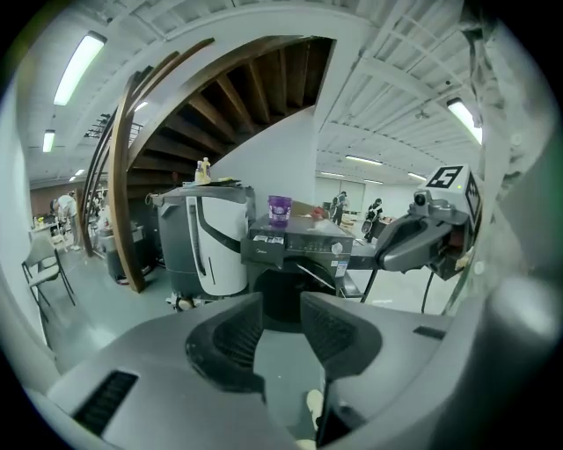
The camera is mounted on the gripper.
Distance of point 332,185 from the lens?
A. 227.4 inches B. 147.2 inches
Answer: A
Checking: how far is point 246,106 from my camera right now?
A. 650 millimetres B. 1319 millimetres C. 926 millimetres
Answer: B
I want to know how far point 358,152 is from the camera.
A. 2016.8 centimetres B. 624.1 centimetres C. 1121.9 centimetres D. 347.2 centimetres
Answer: D
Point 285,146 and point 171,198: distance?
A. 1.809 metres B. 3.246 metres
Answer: A
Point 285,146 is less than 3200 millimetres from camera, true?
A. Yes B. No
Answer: A
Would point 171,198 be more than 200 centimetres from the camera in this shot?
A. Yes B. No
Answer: B
